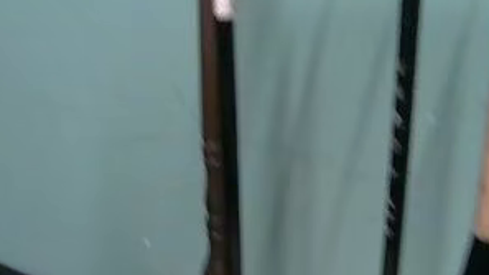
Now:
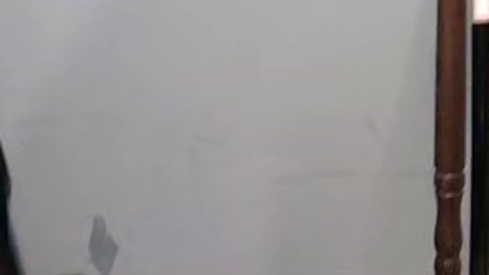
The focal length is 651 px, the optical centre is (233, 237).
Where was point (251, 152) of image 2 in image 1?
[77, 114]
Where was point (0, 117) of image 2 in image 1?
out of view
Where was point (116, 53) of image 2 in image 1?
out of view
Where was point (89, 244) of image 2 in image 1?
out of view
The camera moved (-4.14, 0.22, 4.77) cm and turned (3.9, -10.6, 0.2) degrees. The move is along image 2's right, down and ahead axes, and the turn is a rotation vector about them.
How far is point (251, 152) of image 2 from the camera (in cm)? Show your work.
Same point in image 1: (77, 114)
Lens distortion: small
With the camera's turn undone = (77, 114) rotated by (-3.9, 10.6, -0.2) degrees = (201, 162)
Shift in x = 201 - 251 = -50 px
Pixels from centre = 201 - 233 = -32 px
Depth = (focal length * move right - pixels from centre * move ahead) / shift = (651 * (-4.14) - (-32) * 4.77) / (-50) = (-2695.14 - (-152.64)) / (-50) = -2542.5 / (-50) = 50.9 cm
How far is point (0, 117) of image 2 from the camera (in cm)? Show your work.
Same point in image 1: out of view, so can't triangulate
Depth by eye: about 82.8 cm
